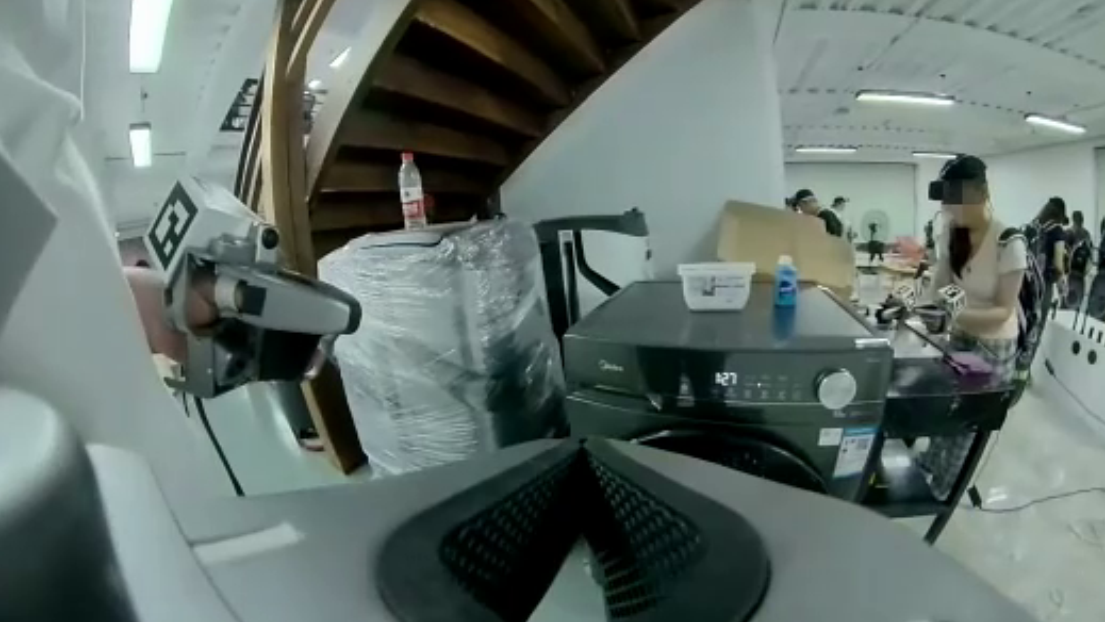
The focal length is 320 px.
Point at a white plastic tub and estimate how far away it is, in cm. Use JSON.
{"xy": [712, 286], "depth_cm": 66.6}
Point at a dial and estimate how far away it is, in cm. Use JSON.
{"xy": [835, 388], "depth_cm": 41.5}
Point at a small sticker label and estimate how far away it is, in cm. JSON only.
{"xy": [854, 450], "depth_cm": 42.5}
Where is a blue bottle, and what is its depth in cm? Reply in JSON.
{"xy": [788, 282], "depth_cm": 64.9}
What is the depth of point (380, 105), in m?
1.057
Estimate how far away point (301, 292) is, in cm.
16.6
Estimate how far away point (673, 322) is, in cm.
63.8
